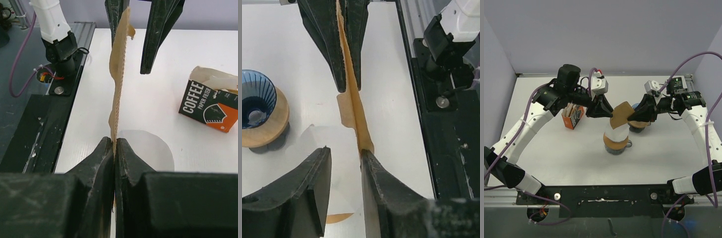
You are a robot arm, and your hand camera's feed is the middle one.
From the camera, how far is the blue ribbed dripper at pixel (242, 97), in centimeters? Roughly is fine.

It's about 41 cm away.

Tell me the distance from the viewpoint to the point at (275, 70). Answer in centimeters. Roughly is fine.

55 cm, roughly.

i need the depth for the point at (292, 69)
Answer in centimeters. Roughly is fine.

56 cm, roughly.

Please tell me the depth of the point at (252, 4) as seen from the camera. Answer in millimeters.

Its depth is about 630 mm.

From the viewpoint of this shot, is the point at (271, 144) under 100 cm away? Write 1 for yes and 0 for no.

1

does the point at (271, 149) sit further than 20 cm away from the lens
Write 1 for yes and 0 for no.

1

